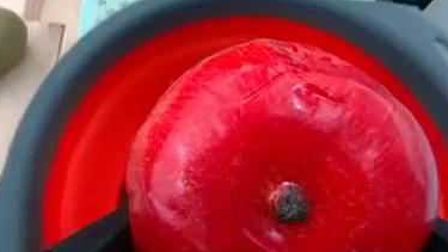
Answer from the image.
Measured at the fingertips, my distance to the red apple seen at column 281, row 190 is 3 cm.
